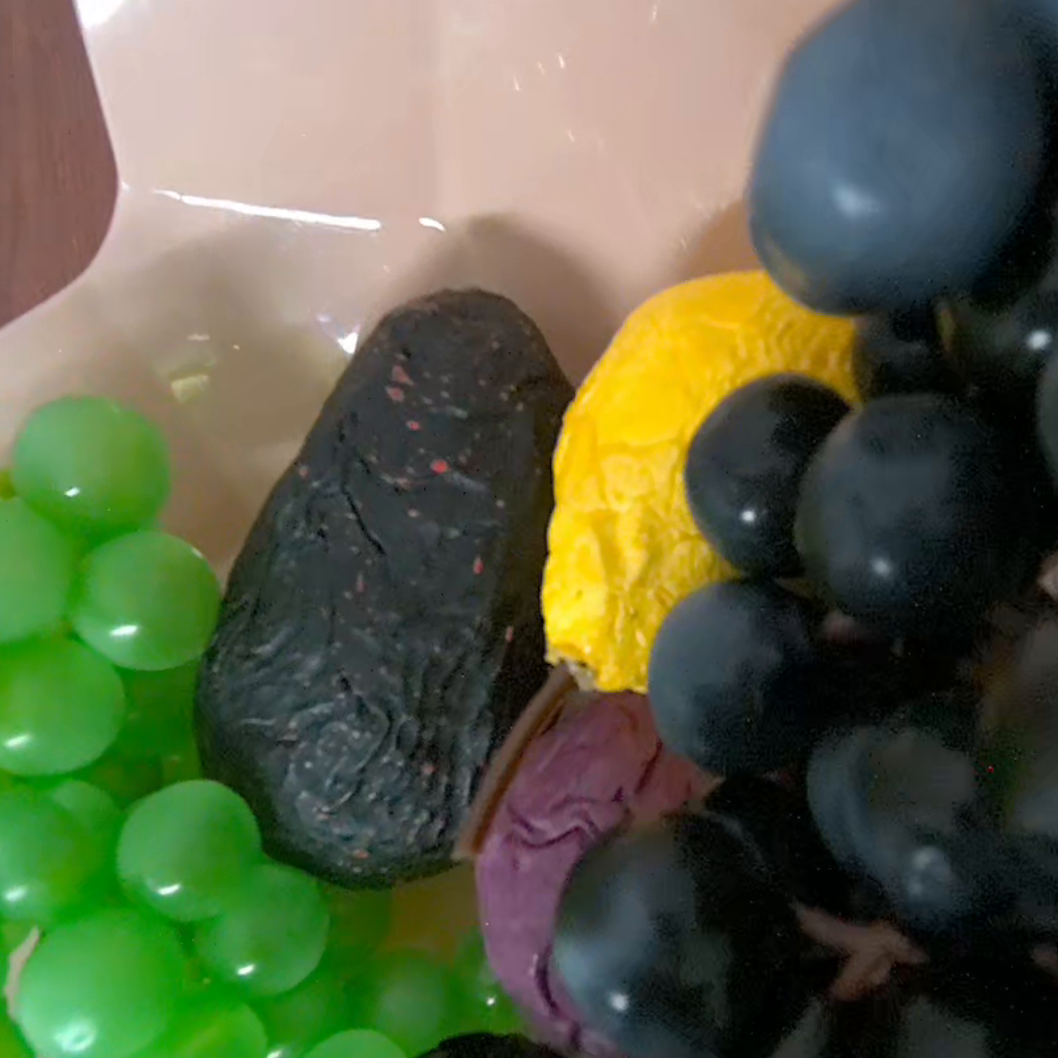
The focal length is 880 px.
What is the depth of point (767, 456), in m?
0.08
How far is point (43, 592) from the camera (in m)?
0.12
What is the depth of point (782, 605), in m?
0.08
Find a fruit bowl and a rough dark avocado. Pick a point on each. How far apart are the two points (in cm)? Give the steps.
Fruit bowl: at (434, 77), depth ≈ 12.9 cm
Rough dark avocado: at (373, 667), depth ≈ 12.4 cm
Offset in the image plane ≈ 8.1 cm
Depth offset = 12.9 - 12.4 = 0.5 cm
Total distance = √(offset in the image plane² + depth offset²) = √(8.1² + 0.5²) = 8.1 cm
